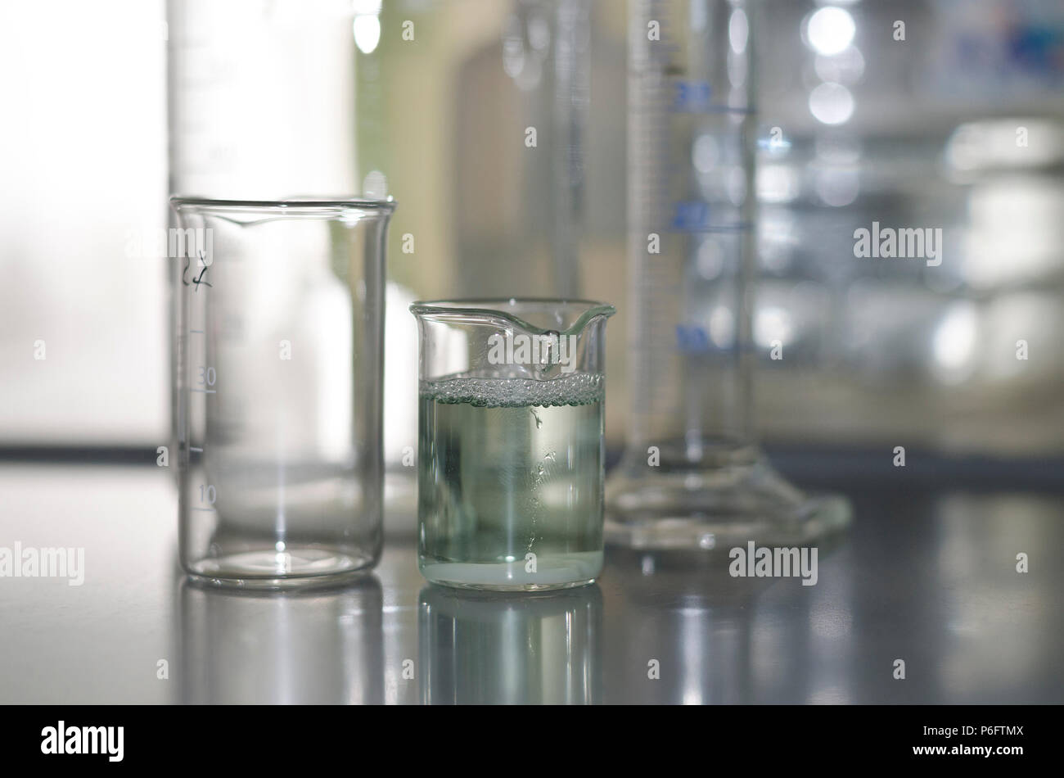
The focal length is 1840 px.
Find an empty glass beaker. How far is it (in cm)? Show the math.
Pixel: (279, 388)
Edges: (276, 586), (286, 200)
Apparent size = sqrt((286 - 276)^2 + (586 - 200)^2) = 386 px
Physical size ≈ 7.0 cm
Distance = focal length * physical size / apparent size = 1840 * 7.0 / 386 = 33.4 cm
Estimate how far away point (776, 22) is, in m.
0.496
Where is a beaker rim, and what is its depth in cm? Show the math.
Pixel: (286, 203)
Edges: (170, 203), (396, 203)
Apparent size = 396 - 170 = 226 px
Physical size ≈ 4.1 cm
Distance = focal length * physical size / apparent size = 1840 * 4.1 / 226 = 33.4 cm
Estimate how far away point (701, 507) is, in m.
0.379
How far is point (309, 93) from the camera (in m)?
0.411
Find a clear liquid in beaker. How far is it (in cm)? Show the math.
Pixel: (511, 482)
Edges: (506, 589), (516, 378)
Apparent size = sqrt((516 - 506)^2 + (589 - 378)^2) = 211 px
Physical size ≈ 3.8 cm
Distance = focal length * physical size / apparent size = 1840 * 3.8 / 211 = 33.1 cm
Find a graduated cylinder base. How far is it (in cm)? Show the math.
Pixel: (716, 508)
Edges: (607, 508), (850, 510)
Apparent size = sqrt((850 - 607)^2 + (510 - 508)^2) = 243 px
Physical size ≈ 5.0 cm
Distance = focal length * physical size / apparent size = 1840 * 5.0 / 243 = 37.9 cm
